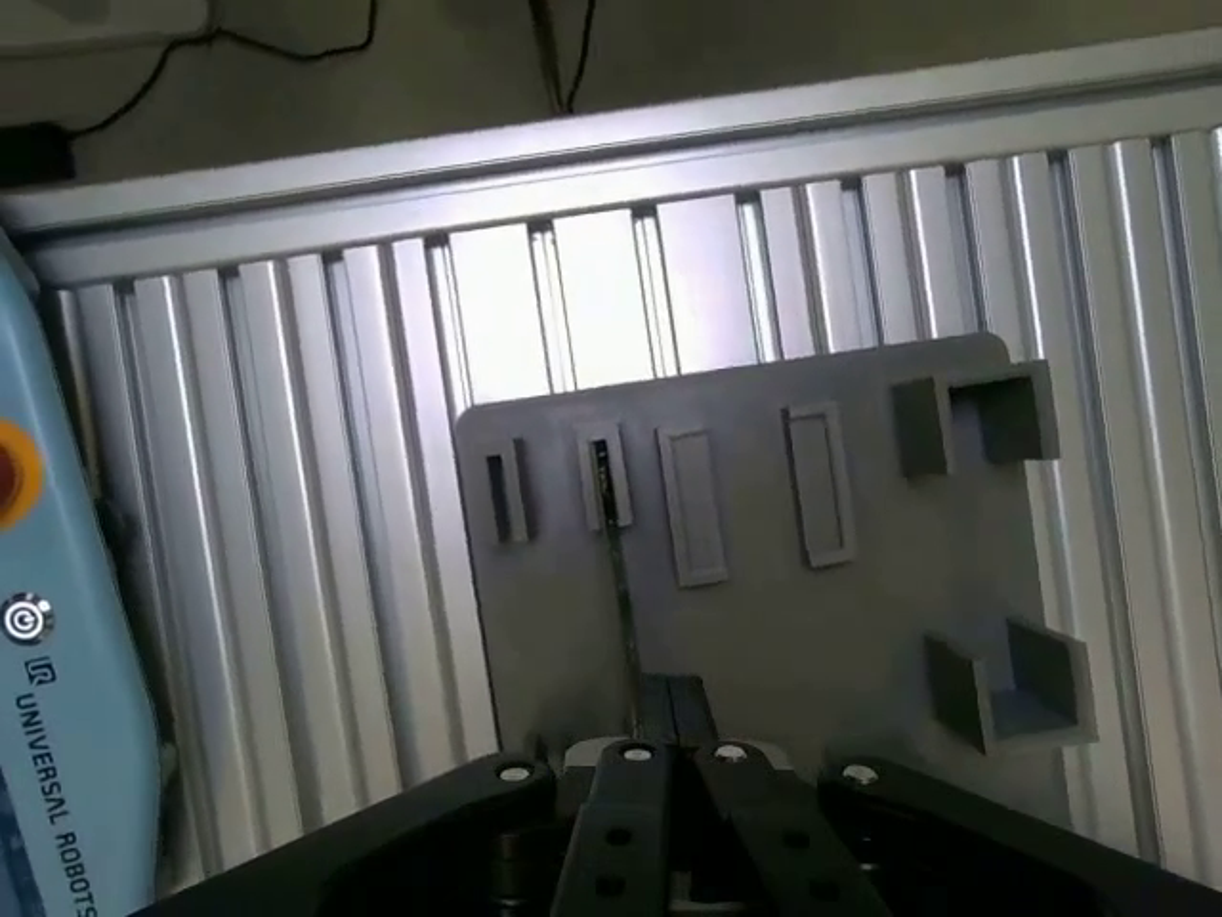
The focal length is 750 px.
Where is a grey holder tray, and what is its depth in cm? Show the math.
Position in the image: (829, 553)
Endpoints: (487, 649), (1038, 576)
Apparent size = sqrt((1038 - 487)^2 + (649 - 576)^2) = 556 px
True size ≈ 20.7 cm
Distance = focal length * true size / apparent size = 750 * 20.7 / 556 = 27.9 cm
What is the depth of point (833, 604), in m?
0.277
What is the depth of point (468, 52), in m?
1.139
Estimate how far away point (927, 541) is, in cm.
27.8
